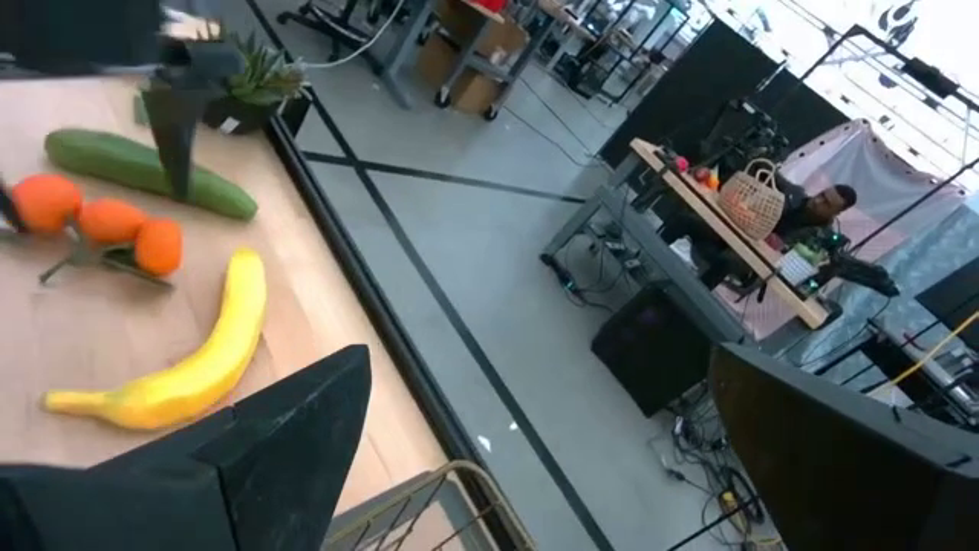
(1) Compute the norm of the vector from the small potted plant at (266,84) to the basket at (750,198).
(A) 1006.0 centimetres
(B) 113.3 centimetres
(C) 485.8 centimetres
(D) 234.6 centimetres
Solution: D
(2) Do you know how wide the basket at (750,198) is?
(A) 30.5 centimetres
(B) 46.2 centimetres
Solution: A
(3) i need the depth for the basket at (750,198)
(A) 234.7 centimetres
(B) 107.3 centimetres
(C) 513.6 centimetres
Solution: A
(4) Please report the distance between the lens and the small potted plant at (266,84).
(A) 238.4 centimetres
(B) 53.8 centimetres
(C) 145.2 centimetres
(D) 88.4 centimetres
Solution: B
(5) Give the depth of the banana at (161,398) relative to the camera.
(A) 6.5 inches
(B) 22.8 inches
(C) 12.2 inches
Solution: C
